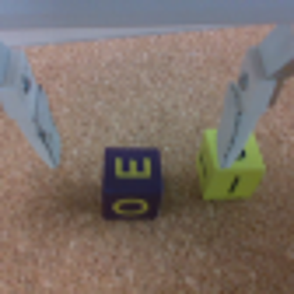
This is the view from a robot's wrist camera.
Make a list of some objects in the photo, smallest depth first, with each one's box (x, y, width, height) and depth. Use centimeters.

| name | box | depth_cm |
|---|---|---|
| purple letter cube | [102, 147, 62, 73] | 21.9 |
| yellow-green letter cube | [196, 130, 70, 70] | 23.2 |

